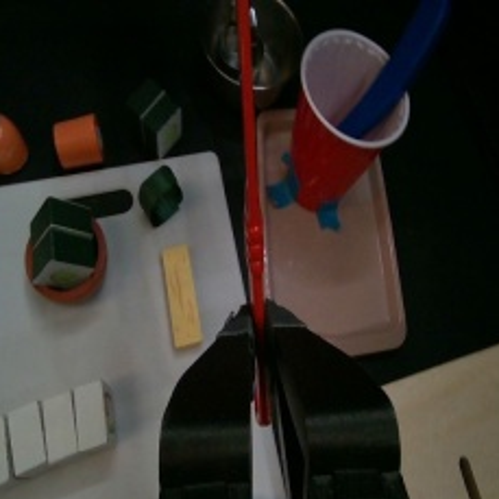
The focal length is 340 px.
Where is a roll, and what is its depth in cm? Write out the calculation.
Pixel: (40, 436)
Opposite edges: (9, 441), (41, 437)
Size in the image = √((41 − 9)² + (441 − 437)²) = 32 px
True size ≈ 2.2 cm
Depth = focal length × true size ÷ size in the image = 340 × 2.2 ÷ 32 = 23.4 cm
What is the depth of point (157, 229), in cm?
35.3
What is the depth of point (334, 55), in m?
0.32
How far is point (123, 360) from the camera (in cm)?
30.8
